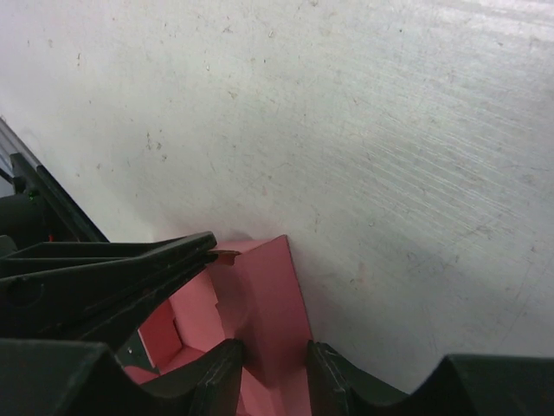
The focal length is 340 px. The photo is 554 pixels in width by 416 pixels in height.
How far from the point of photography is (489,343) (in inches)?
3.94

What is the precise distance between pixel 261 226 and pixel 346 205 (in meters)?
0.045

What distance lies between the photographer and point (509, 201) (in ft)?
0.278

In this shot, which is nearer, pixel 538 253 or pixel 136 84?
pixel 538 253

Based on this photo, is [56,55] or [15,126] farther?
[15,126]

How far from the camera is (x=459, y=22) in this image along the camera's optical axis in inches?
3.12

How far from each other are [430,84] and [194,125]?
0.104 metres

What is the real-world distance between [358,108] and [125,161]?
165mm

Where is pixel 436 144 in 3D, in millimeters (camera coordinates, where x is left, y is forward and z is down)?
(-44, 91, -17)

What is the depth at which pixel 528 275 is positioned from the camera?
87 millimetres

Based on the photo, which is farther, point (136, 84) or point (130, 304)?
point (136, 84)

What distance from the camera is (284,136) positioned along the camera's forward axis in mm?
125

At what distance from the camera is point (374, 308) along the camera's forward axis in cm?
12.4

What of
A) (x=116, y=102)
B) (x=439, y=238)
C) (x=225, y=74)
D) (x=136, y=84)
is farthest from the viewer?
(x=116, y=102)

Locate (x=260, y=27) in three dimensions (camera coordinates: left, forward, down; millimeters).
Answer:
(5, 116, -61)

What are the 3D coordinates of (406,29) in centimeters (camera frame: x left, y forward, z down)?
(-3.4, 8.7, -4.6)

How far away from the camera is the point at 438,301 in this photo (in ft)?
0.349

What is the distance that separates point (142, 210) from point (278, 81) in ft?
0.472

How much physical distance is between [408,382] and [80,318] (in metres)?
0.116

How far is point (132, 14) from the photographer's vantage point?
160 mm

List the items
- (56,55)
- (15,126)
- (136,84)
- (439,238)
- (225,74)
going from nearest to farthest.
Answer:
(439,238)
(225,74)
(136,84)
(56,55)
(15,126)

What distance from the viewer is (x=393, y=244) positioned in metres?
0.110

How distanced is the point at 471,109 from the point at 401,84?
0.063 ft
